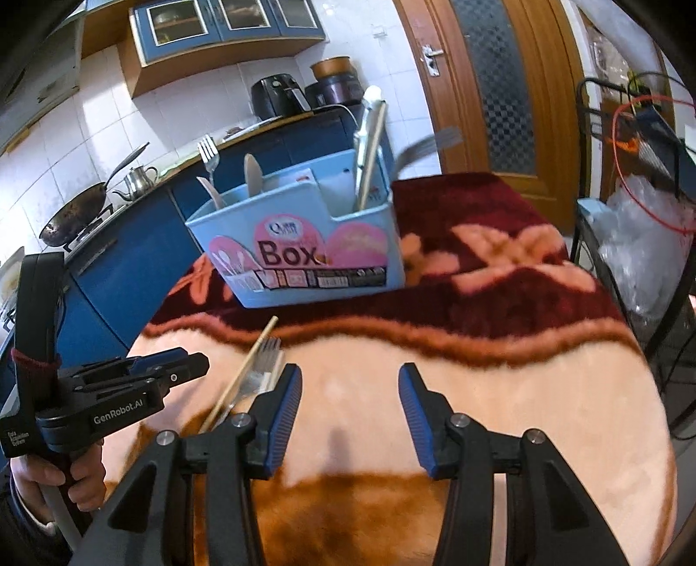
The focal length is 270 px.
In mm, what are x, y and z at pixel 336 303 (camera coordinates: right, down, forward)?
(-12, 1, 243)

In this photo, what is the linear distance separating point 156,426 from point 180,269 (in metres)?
0.635

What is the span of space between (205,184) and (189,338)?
0.572ft

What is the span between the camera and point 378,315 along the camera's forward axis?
0.705ft

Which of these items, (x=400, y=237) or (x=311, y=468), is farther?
(x=400, y=237)

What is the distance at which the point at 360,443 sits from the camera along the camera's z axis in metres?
0.140

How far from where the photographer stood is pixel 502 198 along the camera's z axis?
0.316 metres

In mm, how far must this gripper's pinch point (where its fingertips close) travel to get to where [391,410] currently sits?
44

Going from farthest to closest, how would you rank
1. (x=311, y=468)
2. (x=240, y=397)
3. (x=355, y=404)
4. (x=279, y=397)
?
(x=240, y=397) > (x=355, y=404) > (x=311, y=468) > (x=279, y=397)

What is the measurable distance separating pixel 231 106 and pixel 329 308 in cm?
145.0

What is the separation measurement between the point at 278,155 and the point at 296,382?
38.07 inches

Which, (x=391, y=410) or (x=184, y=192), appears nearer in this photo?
(x=391, y=410)

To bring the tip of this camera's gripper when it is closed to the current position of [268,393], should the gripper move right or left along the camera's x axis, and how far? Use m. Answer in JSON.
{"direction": "left", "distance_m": 0.032}

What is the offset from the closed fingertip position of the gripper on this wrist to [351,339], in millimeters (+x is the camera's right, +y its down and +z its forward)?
(1, -8, 75)

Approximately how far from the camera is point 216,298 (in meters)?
0.336

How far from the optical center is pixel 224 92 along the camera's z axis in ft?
3.187

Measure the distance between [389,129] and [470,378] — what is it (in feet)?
5.205

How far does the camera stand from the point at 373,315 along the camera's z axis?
0.710 feet

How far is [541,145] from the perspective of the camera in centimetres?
85.6

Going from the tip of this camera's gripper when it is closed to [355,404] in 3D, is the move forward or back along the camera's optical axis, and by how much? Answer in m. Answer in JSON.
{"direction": "forward", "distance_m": 0.032}

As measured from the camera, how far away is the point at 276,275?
0.238 meters

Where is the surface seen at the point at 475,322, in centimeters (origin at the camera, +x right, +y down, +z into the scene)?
(9.3, 1.5, 18.0)

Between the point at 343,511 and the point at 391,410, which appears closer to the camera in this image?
the point at 343,511

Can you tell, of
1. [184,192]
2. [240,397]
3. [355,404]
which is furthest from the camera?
[184,192]

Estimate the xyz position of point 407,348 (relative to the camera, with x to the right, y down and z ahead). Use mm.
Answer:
(41, 33, 182)

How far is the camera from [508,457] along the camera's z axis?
0.203 ft

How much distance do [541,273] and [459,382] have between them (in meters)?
0.133
